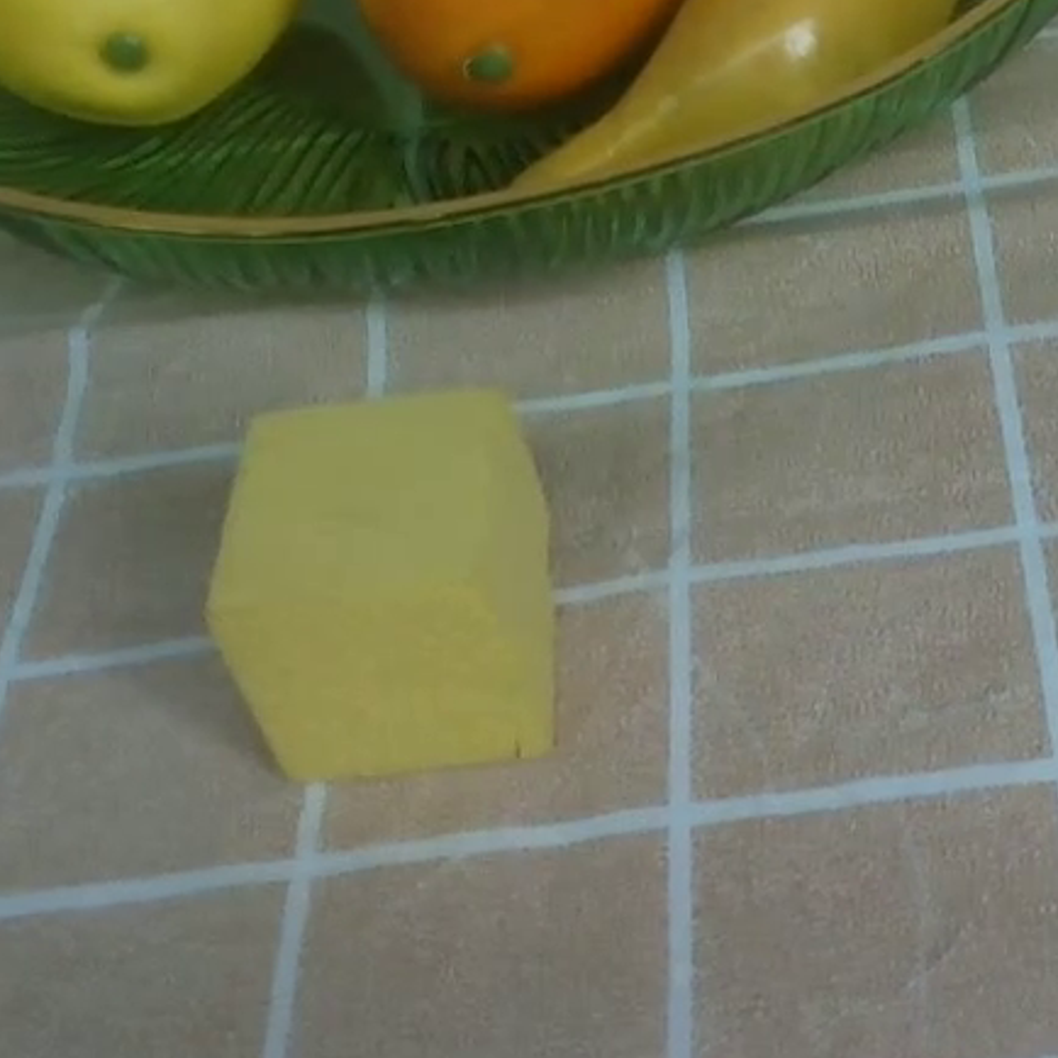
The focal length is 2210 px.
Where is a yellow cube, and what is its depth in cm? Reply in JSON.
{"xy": [386, 552], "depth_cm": 26.7}
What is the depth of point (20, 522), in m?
0.332
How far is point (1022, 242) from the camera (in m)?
0.343
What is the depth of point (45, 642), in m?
0.313
